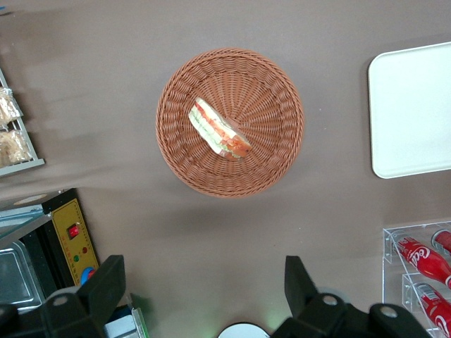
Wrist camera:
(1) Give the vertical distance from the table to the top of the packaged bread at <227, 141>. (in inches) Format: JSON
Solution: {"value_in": 5.0}
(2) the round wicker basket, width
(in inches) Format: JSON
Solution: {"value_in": 11.4}
